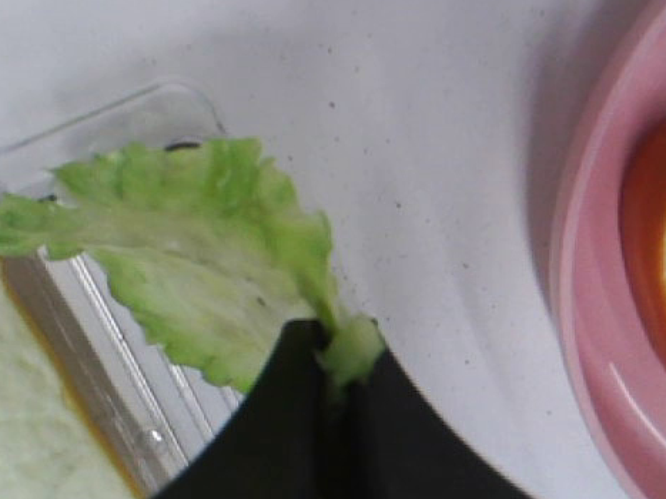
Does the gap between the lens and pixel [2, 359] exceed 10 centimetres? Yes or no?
Yes
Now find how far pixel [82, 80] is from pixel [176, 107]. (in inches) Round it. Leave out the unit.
1
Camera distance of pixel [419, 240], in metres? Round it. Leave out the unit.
0.20
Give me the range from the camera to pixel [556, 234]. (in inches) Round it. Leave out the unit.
7
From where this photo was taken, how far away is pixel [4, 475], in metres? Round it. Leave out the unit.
0.18
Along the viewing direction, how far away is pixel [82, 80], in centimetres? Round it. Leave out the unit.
18
